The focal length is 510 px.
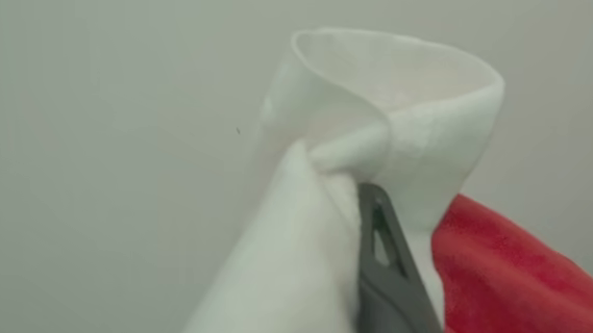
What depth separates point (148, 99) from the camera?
667mm

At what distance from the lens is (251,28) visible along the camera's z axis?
0.659 m

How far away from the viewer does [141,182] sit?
0.684 m

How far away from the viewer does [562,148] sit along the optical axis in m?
0.709

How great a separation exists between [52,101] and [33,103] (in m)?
0.022

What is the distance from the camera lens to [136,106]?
2.189ft

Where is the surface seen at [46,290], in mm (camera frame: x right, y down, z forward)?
(-324, 162, 699)

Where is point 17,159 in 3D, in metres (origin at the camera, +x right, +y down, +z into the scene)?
(-0.344, -0.009, 0.670)

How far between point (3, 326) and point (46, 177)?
0.209m

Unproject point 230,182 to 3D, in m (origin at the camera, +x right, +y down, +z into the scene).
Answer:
(-0.086, 0.021, 0.687)

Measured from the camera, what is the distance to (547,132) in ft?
2.307

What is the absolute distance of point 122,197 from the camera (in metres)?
0.686

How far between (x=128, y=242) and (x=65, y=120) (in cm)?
17.4

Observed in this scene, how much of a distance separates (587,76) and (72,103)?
69.8cm

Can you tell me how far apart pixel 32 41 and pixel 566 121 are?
0.715m

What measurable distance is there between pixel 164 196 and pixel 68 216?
4.78 inches

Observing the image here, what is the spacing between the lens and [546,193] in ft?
2.356

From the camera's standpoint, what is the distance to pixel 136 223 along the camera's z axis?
69.2 centimetres
